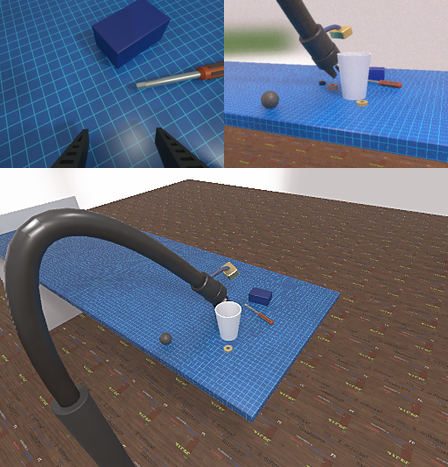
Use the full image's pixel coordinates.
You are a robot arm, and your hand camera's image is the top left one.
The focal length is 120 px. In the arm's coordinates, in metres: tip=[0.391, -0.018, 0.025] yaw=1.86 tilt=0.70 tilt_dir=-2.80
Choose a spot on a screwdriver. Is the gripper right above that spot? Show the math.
Screwdriver: at (198, 74)
Going straight down, the gripper lands at: (121, 135)
Error right in the image ≈ 0.090 m
Error up in the image ≈ 0.061 m
Image right, in the arm's axes = (cos(yaw), sin(yaw)) = (cos(1.86), sin(1.86)) = (-0.285, 0.958)
Image up, in the arm's axes = (-sin(yaw), cos(yaw)) = (-0.958, -0.285)
Move = error right × image right + error up × image up = 0.090 × (-0.285, 0.958) + 0.061 × (-0.958, -0.285) = (-0.084, 0.069) m
Goal = tip + move = (0.391, -0.018) + (-0.084, 0.069) = (0.307, 0.051) m
Distance to move = √((-0.084)² + 0.069²) = 0.109 m
Lined up (within 0.02 m)? 0.109 ≥ 0.02, so no
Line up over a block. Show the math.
Block: at (130, 31)
Going straight down, the gripper lands at: (121, 135)
Error right in the image ≈ 0.013 m
Error up in the image ≈ 0.105 m
Image right, in the arm's axes = (cos(yaw), sin(yaw)) = (cos(1.86), sin(1.86)) = (-0.285, 0.958)
Image up, in the arm's axes = (-sin(yaw), cos(yaw)) = (-0.958, -0.285)
Move = error right × image right + error up × image up = 0.013 × (-0.285, 0.958) + 0.105 × (-0.958, -0.285) = (-0.104, -0.017) m
Goal = tip + move = (0.391, -0.018) + (-0.104, -0.017) = (0.287, -0.035) m
Distance to move = √((-0.104)² + (-0.017)²) = 0.105 m
Lined up before the move (within 0.02 m)? 0.105 ≥ 0.02, so no
